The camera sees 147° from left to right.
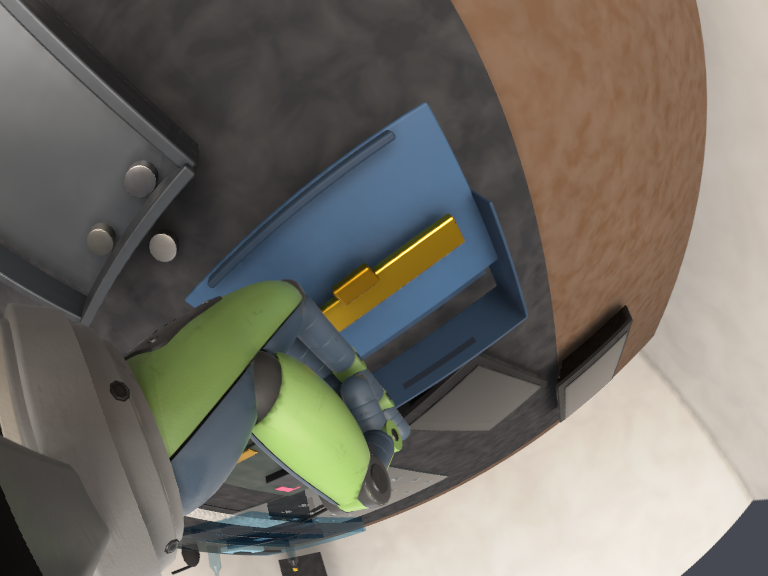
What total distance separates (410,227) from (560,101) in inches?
10.16

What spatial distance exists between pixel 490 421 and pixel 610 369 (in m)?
0.437

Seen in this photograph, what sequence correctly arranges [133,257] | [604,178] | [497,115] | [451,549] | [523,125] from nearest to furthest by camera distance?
[133,257] < [497,115] < [523,125] < [604,178] < [451,549]

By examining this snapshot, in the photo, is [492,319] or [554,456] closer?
[492,319]

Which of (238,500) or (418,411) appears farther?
(238,500)

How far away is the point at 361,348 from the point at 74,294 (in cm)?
27.8

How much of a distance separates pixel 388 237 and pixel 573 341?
657mm

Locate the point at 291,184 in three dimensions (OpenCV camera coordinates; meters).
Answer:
(-0.076, -0.085, 0.229)

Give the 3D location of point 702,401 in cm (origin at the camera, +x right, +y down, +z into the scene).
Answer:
(193.8, 69.1, 97.5)

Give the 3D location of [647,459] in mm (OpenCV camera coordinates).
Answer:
(1672, 1088, 1146)

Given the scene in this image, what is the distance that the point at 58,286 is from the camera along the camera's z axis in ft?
0.480

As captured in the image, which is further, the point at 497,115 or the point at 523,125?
the point at 523,125

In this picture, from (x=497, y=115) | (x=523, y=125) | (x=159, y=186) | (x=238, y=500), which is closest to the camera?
(x=159, y=186)

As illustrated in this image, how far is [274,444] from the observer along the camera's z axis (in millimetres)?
71

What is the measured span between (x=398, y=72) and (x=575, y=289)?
0.494 meters

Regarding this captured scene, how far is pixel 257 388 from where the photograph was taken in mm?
70

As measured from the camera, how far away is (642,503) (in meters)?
0.996

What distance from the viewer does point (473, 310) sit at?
337 mm

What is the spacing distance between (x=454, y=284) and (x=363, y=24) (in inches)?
9.20

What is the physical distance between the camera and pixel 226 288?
7.58 inches

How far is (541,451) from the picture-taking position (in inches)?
63.57

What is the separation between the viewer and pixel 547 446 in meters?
1.612

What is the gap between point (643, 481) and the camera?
1080 millimetres
